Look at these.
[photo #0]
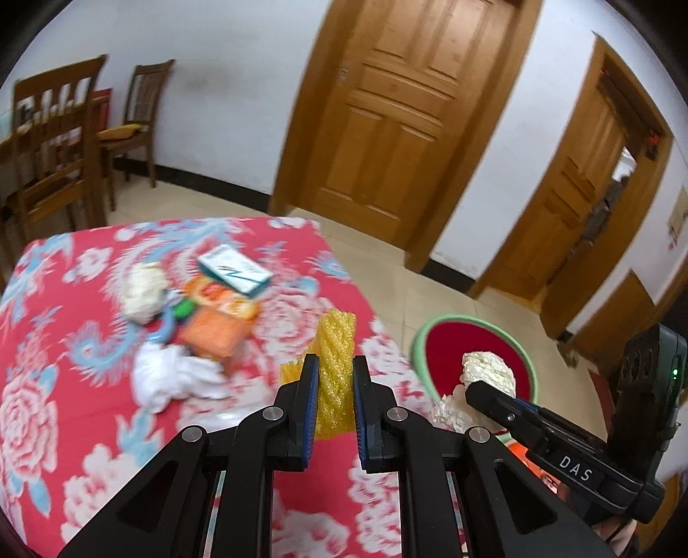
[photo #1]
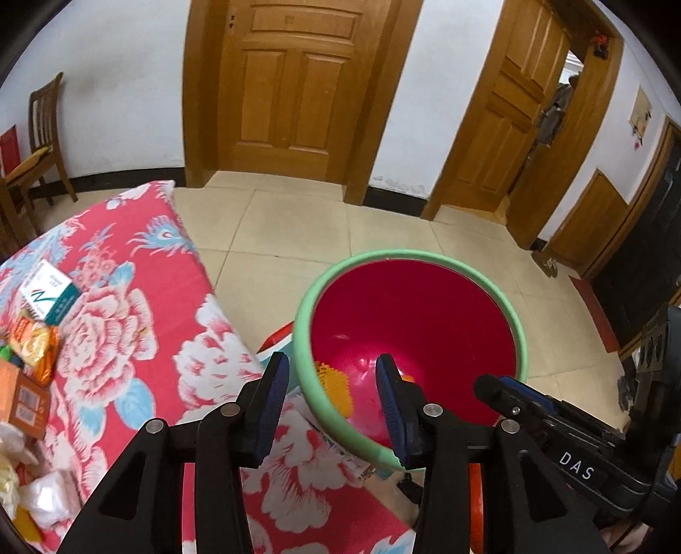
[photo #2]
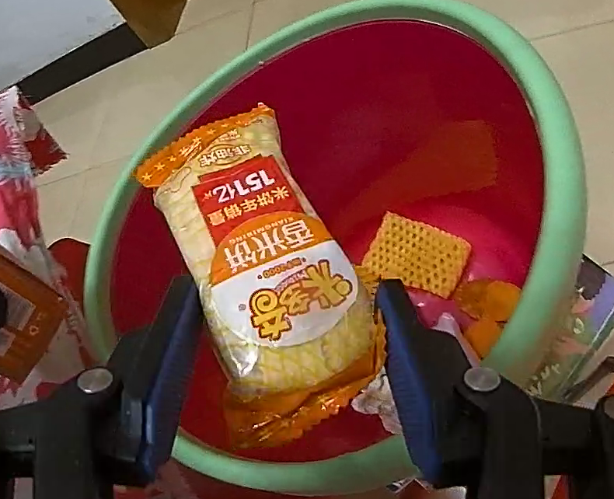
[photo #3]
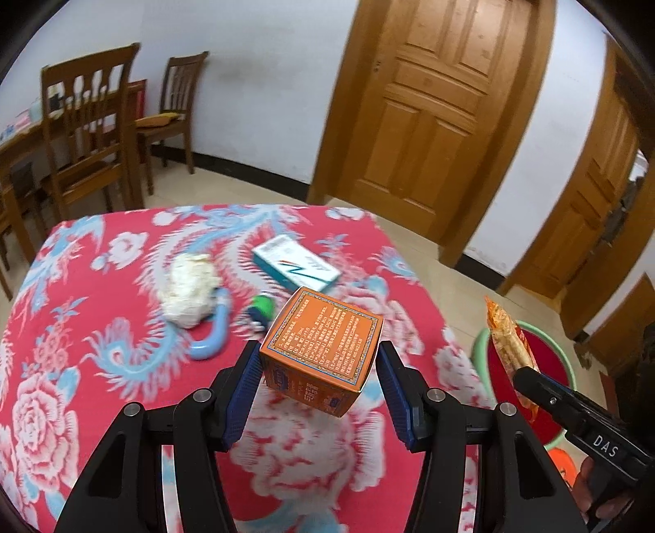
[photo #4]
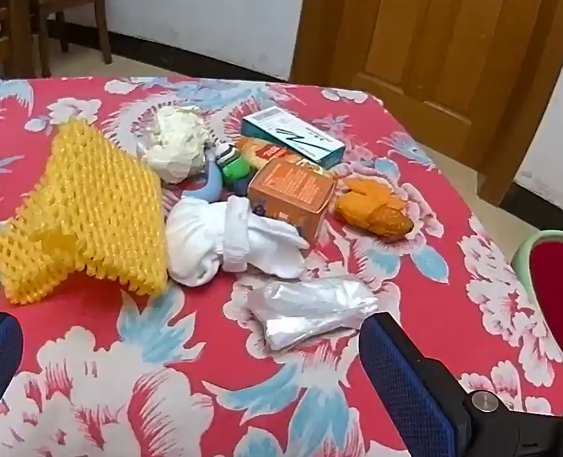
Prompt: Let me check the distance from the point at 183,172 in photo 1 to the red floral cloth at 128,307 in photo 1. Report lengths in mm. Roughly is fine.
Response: approx. 1348 millimeters

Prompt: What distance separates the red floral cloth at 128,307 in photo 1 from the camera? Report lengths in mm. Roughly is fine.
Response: approx. 171 millimeters

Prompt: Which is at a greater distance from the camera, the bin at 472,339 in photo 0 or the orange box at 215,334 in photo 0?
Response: the bin

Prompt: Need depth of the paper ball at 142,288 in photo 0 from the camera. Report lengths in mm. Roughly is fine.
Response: approx. 214 millimeters

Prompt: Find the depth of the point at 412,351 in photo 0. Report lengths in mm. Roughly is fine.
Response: approx. 366 millimeters

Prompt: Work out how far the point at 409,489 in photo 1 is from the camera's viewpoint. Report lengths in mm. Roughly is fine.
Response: approx. 520 millimeters

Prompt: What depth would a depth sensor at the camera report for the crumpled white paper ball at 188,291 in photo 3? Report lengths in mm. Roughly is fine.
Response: approx. 186 millimeters

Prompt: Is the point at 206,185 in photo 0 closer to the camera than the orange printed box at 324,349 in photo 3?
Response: no

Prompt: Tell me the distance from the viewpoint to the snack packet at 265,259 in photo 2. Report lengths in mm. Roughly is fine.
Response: approx. 117 millimeters

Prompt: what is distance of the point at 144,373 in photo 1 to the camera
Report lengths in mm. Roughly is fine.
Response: approx. 143 millimeters

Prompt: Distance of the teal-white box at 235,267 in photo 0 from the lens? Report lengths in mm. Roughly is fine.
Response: approx. 310 millimeters

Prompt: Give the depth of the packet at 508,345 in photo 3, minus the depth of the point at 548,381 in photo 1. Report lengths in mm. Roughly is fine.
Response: -729 millimeters

